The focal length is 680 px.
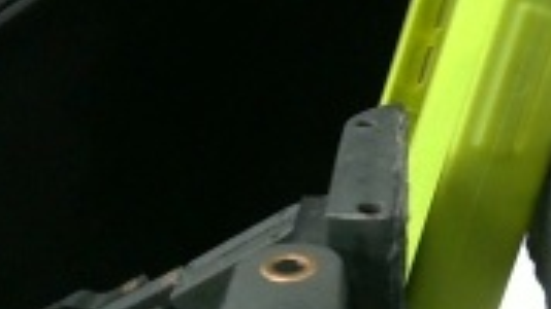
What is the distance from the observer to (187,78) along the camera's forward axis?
118.4 cm

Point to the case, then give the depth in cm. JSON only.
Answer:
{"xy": [503, 41], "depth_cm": 8.0}

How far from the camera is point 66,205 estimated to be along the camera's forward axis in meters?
1.11

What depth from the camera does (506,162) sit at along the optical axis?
8.6cm

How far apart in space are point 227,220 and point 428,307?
3.701 ft

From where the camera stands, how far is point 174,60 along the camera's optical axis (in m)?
1.18

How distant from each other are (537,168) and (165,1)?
44.74 inches

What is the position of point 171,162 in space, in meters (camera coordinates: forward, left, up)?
(1.172, 0.164, -0.011)

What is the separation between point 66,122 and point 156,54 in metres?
0.18

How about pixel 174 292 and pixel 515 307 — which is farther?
pixel 515 307

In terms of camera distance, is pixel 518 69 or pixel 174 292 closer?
pixel 518 69

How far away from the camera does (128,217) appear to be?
114.4cm

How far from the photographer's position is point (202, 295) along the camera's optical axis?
182mm

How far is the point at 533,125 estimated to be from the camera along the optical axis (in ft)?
0.28

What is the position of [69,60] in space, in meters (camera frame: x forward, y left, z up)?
(1.100, 0.305, 0.146)

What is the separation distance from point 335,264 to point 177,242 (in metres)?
1.12

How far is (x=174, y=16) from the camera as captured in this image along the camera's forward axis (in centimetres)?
117.8

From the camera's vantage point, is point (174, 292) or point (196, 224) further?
point (196, 224)
